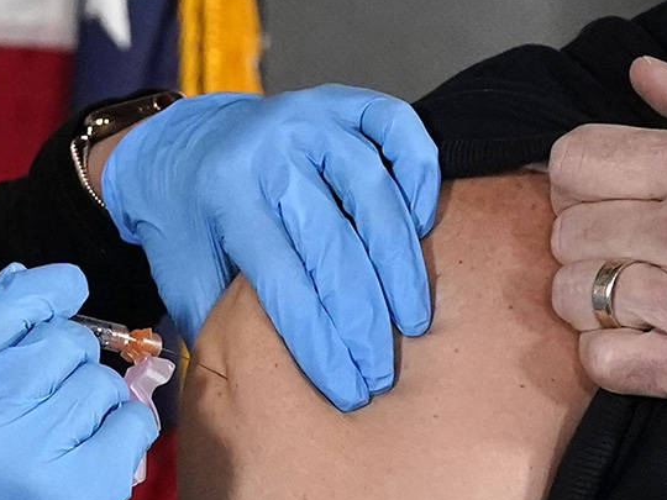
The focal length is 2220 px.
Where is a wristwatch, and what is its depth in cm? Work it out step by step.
Pixel: (111, 126)
Edges: (75, 166), (177, 91)
Span in pixels = sqrt((177 - 75)^2 + (166 - 91)^2) = 127 px
Actual span ≈ 5.2 cm
Distance = focal length * actual span / span in pixels = 2220 * 5.2 / 127 = 90.9 cm
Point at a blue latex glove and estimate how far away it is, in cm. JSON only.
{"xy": [12, 470], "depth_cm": 77.4}
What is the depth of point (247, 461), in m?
0.774
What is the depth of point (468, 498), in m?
0.760
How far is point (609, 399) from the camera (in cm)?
76.0
